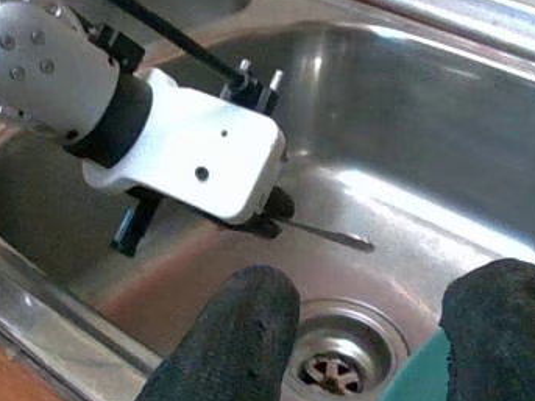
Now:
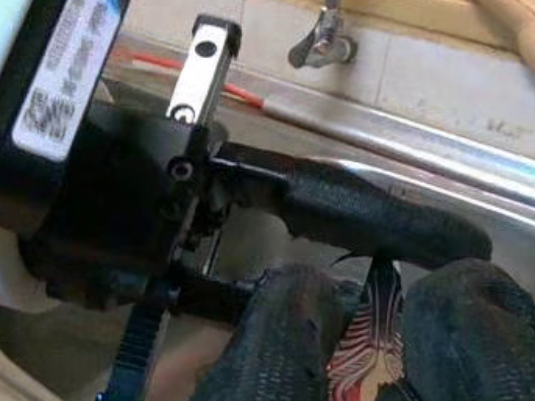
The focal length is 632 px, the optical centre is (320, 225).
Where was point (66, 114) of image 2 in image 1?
moved
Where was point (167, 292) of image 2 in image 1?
moved
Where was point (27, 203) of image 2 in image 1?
moved
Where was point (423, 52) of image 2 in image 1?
out of view
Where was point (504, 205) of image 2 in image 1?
out of view
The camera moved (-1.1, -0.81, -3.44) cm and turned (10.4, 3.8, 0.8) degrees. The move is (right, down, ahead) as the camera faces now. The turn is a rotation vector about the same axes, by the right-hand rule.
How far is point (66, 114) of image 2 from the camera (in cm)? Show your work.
Match in image 1: it moved, so can't triangulate
Depth ≈ 11.3 cm
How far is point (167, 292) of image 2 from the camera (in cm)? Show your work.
Match in image 1: it moved, so can't triangulate
Depth ≈ 18.0 cm
